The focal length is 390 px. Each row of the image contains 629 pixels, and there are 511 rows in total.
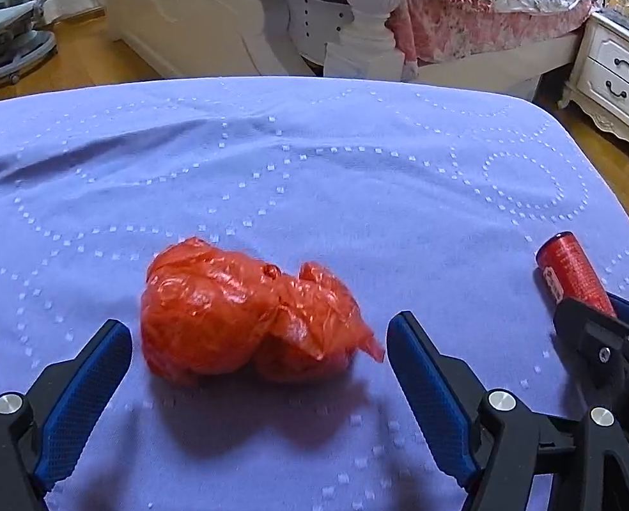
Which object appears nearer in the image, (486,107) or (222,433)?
(222,433)

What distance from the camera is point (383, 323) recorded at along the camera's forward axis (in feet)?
0.485

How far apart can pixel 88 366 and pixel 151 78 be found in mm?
1672

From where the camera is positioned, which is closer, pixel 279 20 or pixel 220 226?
pixel 220 226

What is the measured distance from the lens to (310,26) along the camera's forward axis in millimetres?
668

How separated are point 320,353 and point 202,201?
106 millimetres

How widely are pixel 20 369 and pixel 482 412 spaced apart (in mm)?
154

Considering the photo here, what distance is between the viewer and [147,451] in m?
0.109

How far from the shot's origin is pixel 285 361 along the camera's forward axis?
0.357 feet

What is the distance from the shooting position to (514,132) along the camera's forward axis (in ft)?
0.799

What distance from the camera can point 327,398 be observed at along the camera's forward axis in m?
0.128

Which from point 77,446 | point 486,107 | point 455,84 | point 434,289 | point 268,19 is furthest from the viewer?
point 455,84

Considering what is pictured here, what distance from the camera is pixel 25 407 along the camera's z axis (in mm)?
62

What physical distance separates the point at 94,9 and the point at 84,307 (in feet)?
9.172

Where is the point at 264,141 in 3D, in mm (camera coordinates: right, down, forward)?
(-27, -63, 211)

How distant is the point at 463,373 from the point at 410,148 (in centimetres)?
16.0

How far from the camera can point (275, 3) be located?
68.0cm

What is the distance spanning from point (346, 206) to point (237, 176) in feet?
0.186

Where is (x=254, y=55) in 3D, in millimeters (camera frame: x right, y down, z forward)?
(-125, -450, 796)

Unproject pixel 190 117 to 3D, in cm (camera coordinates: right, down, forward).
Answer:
(-7.4, -8.4, 21.9)

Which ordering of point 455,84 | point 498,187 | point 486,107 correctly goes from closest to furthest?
1. point 498,187
2. point 486,107
3. point 455,84

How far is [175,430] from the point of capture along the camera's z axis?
0.115 metres

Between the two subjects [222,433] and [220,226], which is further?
[220,226]
